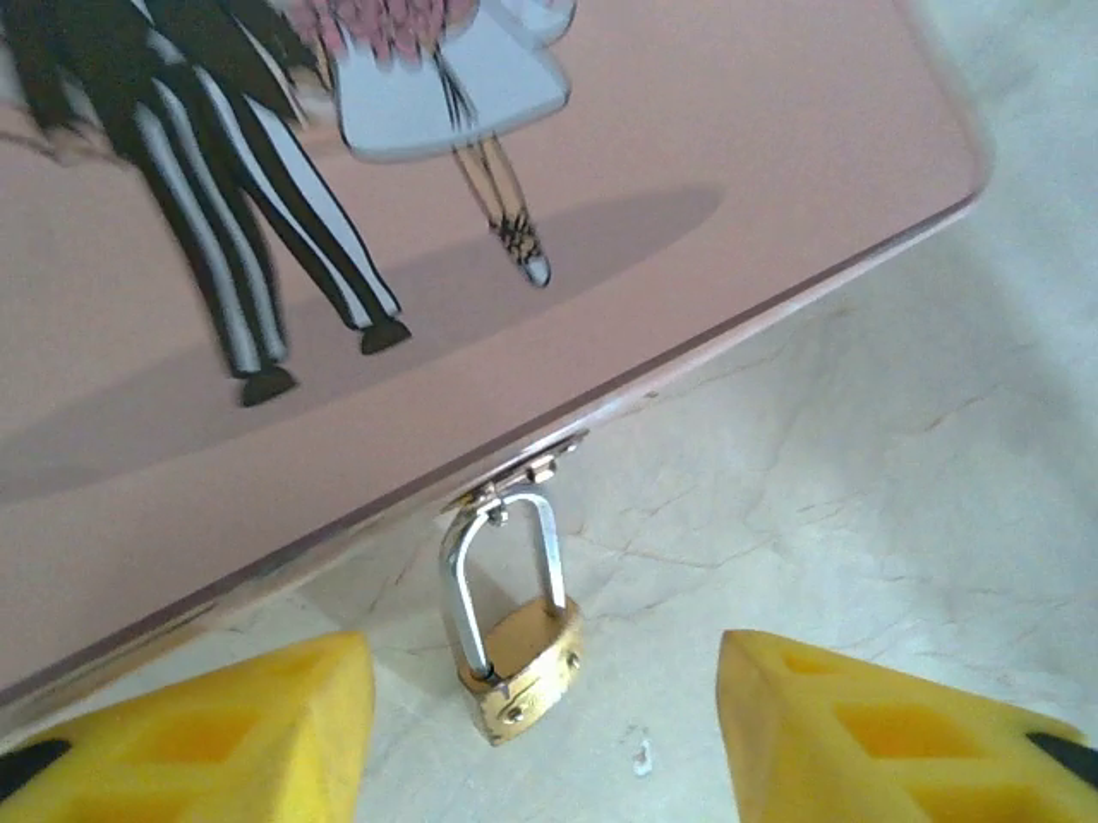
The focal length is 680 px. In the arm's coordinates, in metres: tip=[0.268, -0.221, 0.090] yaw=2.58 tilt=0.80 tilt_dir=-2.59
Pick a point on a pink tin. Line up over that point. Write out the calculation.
Pink tin: pixel (652, 153)
Going straight down, the gripper lands at: (412, 634)
Error right in the picture ≈ 0.013 m
Error up in the picture ≈ 0.075 m
Picture right, in the arm's axes = (cos(yaw), sin(yaw)) = (cos(2.58), sin(2.58)) = (-0.846, 0.533)
Picture up, in the arm's axes = (-sin(yaw), cos(yaw)) = (-0.533, -0.846)
Move = error right · picture right + error up · picture up = 0.013 · (-0.846, 0.533) + 0.075 · (-0.533, -0.846) = (-0.051, -0.057) m
Goal = tip + move = (0.268, -0.221) + (-0.051, -0.057) = (0.217, -0.278) m
Length of the move = √((-0.051)² + (-0.057)²) = 0.076 m
Already lined up (within 0.02 m)? 0.076 ≥ 0.02, so no
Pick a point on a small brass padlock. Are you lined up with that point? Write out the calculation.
Small brass padlock: pixel (520, 666)
Going straight down, the gripper lands at: (412, 634)
Error right in the picture ≈ 0.021 m
Error up in the picture ≈ -0.007 m
Picture right, in the arm's axes = (cos(yaw), sin(yaw)) = (cos(2.58), sin(2.58)) = (-0.846, 0.533)
Picture up, in the arm's axes = (-sin(yaw), cos(yaw)) = (-0.533, -0.846)
Move = error right · picture right + error up · picture up = 0.021 · (-0.846, 0.533) + (-0.007) · (-0.533, -0.846) = (-0.014, 0.017) m
Goal = tip + move = (0.268, -0.221) + (-0.014, 0.017) = (0.254, -0.204) m
Length of the move = √((-0.014)² + 0.017²) = 0.022 m
Lined up (within 0.02 m)? 0.022 ≥ 0.02, so no
